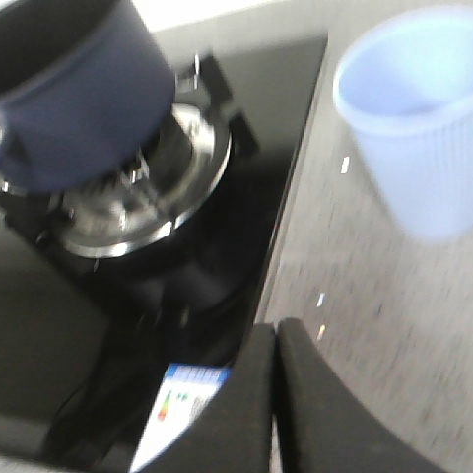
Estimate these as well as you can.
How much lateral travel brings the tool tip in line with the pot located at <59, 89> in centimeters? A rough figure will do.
left 13 centimeters
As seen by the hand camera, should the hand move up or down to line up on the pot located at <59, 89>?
up
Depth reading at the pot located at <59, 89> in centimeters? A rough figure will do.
30 centimeters
